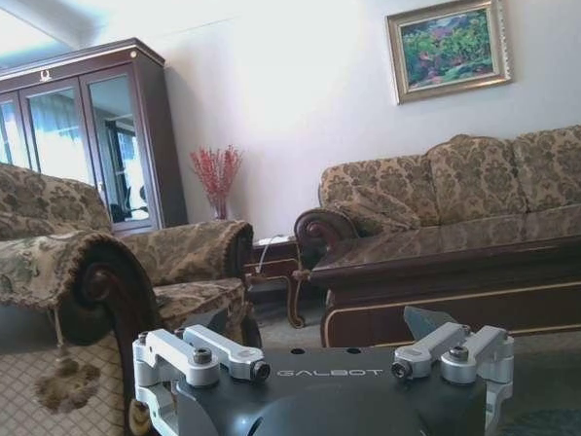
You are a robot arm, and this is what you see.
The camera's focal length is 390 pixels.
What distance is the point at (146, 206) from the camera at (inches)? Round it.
108 inches.
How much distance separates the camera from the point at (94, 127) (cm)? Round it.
277 centimeters, roughly.
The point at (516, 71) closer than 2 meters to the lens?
no
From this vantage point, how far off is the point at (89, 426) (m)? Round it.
Close to 0.76 meters.
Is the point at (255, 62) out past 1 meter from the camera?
yes
